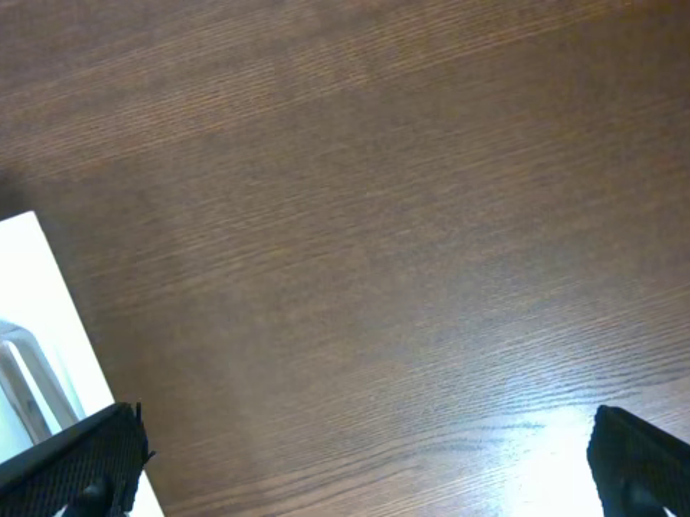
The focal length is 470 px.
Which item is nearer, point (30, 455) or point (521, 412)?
point (30, 455)

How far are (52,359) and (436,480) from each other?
279 millimetres

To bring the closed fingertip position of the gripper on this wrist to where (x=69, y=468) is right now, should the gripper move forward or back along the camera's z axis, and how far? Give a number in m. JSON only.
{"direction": "back", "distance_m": 0.021}

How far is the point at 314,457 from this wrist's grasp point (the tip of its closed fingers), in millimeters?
261

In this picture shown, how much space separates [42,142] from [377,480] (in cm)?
32.6

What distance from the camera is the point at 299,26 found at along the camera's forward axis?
31.6cm

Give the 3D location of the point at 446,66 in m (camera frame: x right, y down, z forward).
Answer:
(0.071, -0.134, 0.321)

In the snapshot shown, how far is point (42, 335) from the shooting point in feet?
1.033

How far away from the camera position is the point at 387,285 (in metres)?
0.327

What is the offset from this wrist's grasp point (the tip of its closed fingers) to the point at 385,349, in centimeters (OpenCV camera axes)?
(2.6, 3.0, 23.5)

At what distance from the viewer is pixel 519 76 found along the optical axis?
12.73 inches

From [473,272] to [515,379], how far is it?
8.5 cm

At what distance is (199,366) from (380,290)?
0.136 m

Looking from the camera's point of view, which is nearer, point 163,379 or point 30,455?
point 30,455

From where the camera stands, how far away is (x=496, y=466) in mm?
338

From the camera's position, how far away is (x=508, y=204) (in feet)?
1.076

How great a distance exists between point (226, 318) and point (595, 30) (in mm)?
331

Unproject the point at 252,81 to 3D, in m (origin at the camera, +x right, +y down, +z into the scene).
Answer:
(-0.062, -0.120, 0.316)

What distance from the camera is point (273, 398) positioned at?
0.329 metres

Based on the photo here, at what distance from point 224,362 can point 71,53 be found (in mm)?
230

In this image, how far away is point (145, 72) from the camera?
0.314 m

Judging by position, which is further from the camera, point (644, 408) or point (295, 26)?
point (644, 408)

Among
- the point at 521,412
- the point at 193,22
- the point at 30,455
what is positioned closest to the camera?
the point at 30,455

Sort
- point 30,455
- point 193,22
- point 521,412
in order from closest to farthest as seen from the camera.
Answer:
1. point 30,455
2. point 193,22
3. point 521,412

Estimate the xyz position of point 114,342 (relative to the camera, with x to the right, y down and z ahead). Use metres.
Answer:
(-0.157, 0.057, 0.322)

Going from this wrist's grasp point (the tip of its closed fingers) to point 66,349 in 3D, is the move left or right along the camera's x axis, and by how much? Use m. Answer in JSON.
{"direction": "left", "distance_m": 0.164}

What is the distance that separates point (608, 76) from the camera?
326 millimetres
